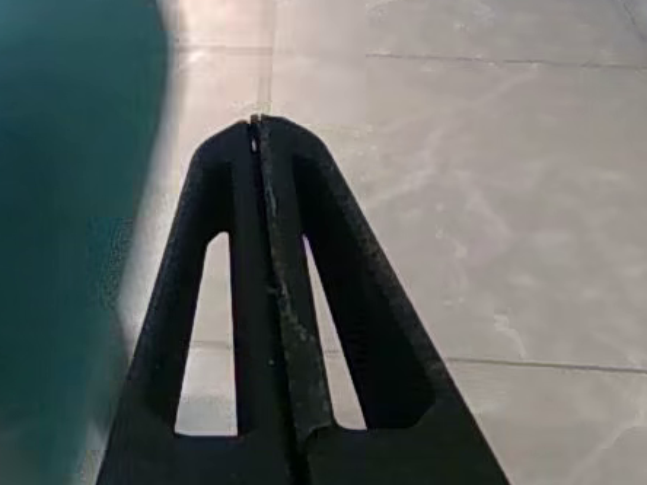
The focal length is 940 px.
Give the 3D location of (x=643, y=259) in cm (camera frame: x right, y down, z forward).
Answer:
(37.3, 1.8, 118.7)

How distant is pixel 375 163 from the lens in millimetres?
1274

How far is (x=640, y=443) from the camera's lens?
990mm

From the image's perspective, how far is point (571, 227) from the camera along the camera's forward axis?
1.22 m

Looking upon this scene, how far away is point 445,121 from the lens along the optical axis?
53.58 inches

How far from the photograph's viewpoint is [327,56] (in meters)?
1.46

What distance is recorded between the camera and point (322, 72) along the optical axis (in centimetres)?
142.6

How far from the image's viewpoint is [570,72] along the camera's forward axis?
1471mm

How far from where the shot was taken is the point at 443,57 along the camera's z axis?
1475 mm

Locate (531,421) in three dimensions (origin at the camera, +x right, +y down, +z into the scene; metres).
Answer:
(0.202, 0.178, 0.996)

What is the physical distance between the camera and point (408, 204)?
1222mm

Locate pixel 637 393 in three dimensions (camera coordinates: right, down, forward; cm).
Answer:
(31.7, 15.4, 103.6)
